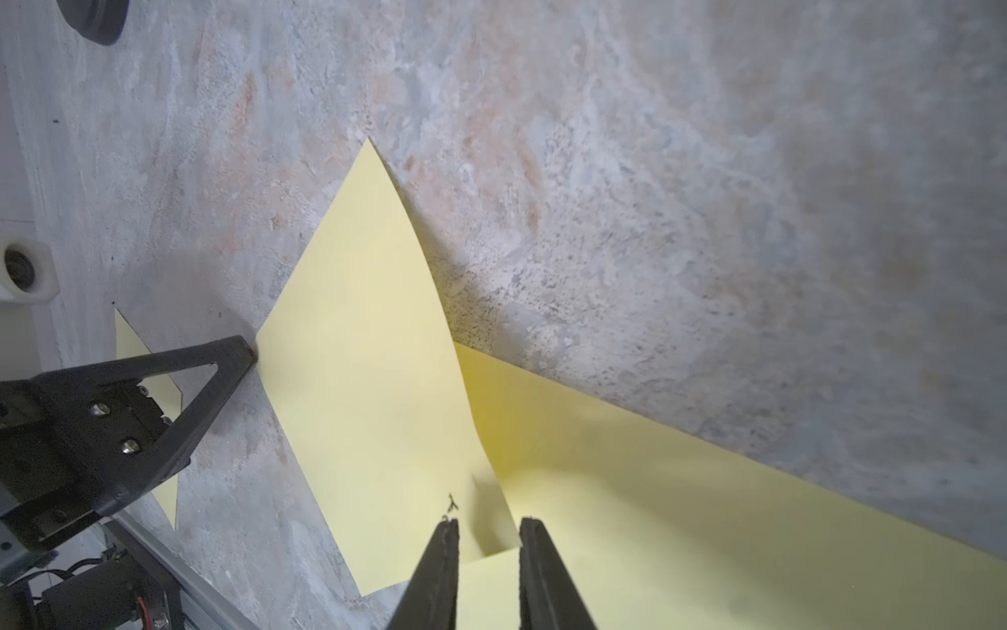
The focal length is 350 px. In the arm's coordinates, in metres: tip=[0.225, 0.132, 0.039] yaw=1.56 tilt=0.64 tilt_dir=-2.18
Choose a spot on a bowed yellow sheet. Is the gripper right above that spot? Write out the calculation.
Bowed yellow sheet: at (694, 539)
Spot straight below the gripper: (538, 481)
Offset right in the image: about 0.047 m
Offset up in the image: about -0.002 m
Image right, in the arm's axes = (cos(yaw), sin(yaw)) = (cos(1.56), sin(1.56)) = (0.011, 1.000)
Image up, in the arm's axes = (-sin(yaw), cos(yaw)) = (-1.000, 0.011)
Move = offset right * image right + offset up * image up = 0.047 * (0.011, 1.000) + (-0.002) * (-1.000, 0.011) = (0.003, 0.047) m
Target = tip + move = (0.225, 0.132) + (0.003, 0.047) = (0.228, 0.179) m
Length of the move = sqrt(0.003^2 + 0.047^2) = 0.047 m
Lined up (within 0.02 m)? 0.047 >= 0.02, so no
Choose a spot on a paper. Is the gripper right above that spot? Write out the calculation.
Paper: at (124, 344)
Spot straight below the gripper: (538, 481)
Offset right in the image: about -0.424 m
Offset up in the image: about 0.010 m
Image right, in the arm's axes = (cos(yaw), sin(yaw)) = (cos(1.56), sin(1.56)) = (0.011, 1.000)
Image up, in the arm's axes = (-sin(yaw), cos(yaw)) = (-1.000, 0.011)
Move = offset right * image right + offset up * image up = -0.424 * (0.011, 1.000) + 0.010 * (-1.000, 0.011) = (-0.015, -0.424) m
Target = tip + move = (0.225, 0.132) + (-0.015, -0.424) = (0.210, -0.292) m
Length of the move = sqrt((-0.015)^2 + (-0.424)^2) = 0.424 m
Lined up (within 0.02 m)? 0.424 >= 0.02, so no
